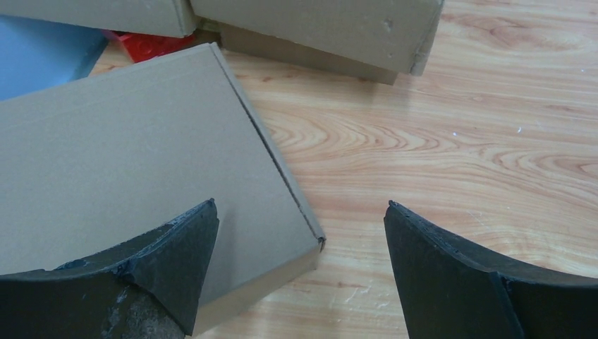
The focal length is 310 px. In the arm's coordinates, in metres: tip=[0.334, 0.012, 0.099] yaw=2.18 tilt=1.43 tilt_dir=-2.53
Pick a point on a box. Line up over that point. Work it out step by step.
Box: pixel (379, 33)
Going straight down, the gripper lands at: (301, 226)
Gap right in the picture ≈ 0.051 m
Gap up in the picture ≈ 0.125 m
Picture right, in the arm's axes = (cos(yaw), sin(yaw)) = (cos(2.18), sin(2.18)) = (-0.572, 0.820)
Picture up, in the arm's axes = (-sin(yaw), cos(yaw)) = (-0.820, -0.572)
Move = gap right × picture right + gap up × picture up = 0.051 × (-0.572, 0.820) + 0.125 × (-0.820, -0.572) = (-0.132, -0.030) m
Target = tip + move = (0.334, 0.012) + (-0.132, -0.030) = (0.202, -0.018) m
Length of the move = √((-0.132)² + (-0.030)²) = 0.135 m
Lined up before the move (within 0.02 m)? 0.135 ≥ 0.02, so no
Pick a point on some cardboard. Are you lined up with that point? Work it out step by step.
Cardboard: pixel (150, 17)
Going straight down, the gripper lands at: (301, 226)
Gap right in the picture ≈ -0.123 m
Gap up in the picture ≈ 0.169 m
Picture right, in the arm's axes = (cos(yaw), sin(yaw)) = (cos(2.18), sin(2.18)) = (-0.572, 0.820)
Picture up, in the arm's axes = (-sin(yaw), cos(yaw)) = (-0.820, -0.572)
Move = gap right × picture right + gap up × picture up = -0.123 × (-0.572, 0.820) + 0.169 × (-0.820, -0.572) = (-0.068, -0.198) m
Target = tip + move = (0.334, 0.012) + (-0.068, -0.198) = (0.266, -0.186) m
Length of the move = √((-0.068)² + (-0.198)²) = 0.209 m
Lined up (within 0.02 m)? 0.209 ≥ 0.02, so no
